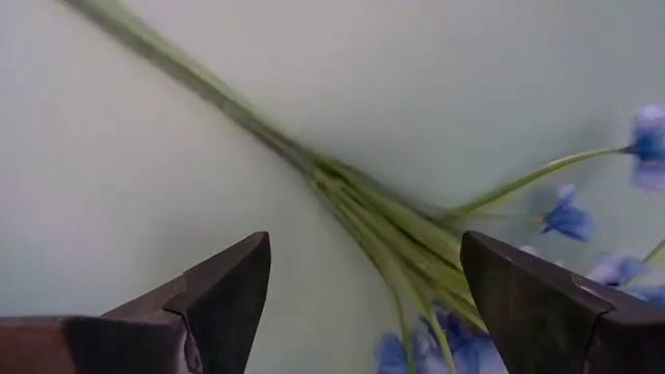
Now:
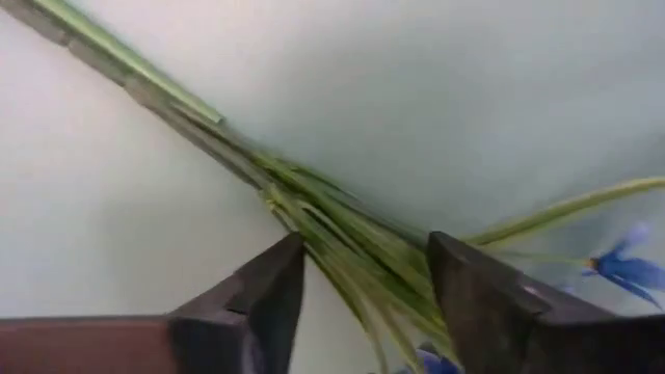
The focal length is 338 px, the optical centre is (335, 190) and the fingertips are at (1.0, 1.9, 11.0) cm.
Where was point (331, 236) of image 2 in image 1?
[358, 205]
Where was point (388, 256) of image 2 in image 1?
[403, 222]
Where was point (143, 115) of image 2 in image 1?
[230, 126]
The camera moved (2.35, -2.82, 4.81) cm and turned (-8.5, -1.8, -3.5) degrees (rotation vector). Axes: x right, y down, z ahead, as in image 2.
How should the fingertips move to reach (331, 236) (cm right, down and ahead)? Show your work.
Same point in image 1: (358, 205)
Lens distortion: small
Without the rotation = (358, 205) rotated by (8.5, 1.8, 3.5) degrees = (369, 156)
Parallax in y = 156 - 236 = -80 px
Pixels from centre = 156 - 190 = -34 px
Depth = (focal length * move down - pixels from centre * move ahead) / parallax = (338 * (-2.82) - (-34) * 4.81) / (-80) = (-953.16 - (-163.54)) / (-80) = -789.62 / (-80) = 9.9 cm
Right of the camera = (x - centre x) * depth / focal length = (331 - 335) * 9.9 / 338 = -0.1 cm
Down from the camera = (y - centre y) * depth / focal length = (236 - 190) * 9.9 / 338 = 1.3 cm
From the fingertips = (right, down, depth) - fingertips = (-0.1, 1.3, 9.9) - (1.0, 1.9, 11.0) = (-1.1, -0.6, -1.1) cm
If I closed now, would that point be between the fingertips? yes
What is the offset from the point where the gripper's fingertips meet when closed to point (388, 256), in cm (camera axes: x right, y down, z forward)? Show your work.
Same point in image 1: (403, 222)
Lens distortion: small
Without the rotation = (403, 222) rotated by (8.5, 1.8, 3.5) degrees = (413, 176)
Parallax in y = 176 - 256 = -80 px
Pixels from centre = 176 - 190 = -14 px
Depth = (focal length * move down - pixels from centre * move ahead) / parallax = (338 * (-2.82) - (-14) * 4.81) / (-80) = (-953.16 - (-67.34)) / (-80) = -885.82 / (-80) = 11.1 cm
Right of the camera = (x - centre x) * depth / focal length = (388 - 335) * 11.1 / 338 = 1.7 cm
Down from the camera = (y - centre y) * depth / focal length = (256 - 190) * 11.1 / 338 = 2.2 cm
From the fingertips = (right, down, depth) - fingertips = (1.7, 2.2, 11.1) - (1.0, 1.9, 11.0) = (0.7, 0.3, 0.1) cm
If I closed now, would that point be between the fingertips? yes
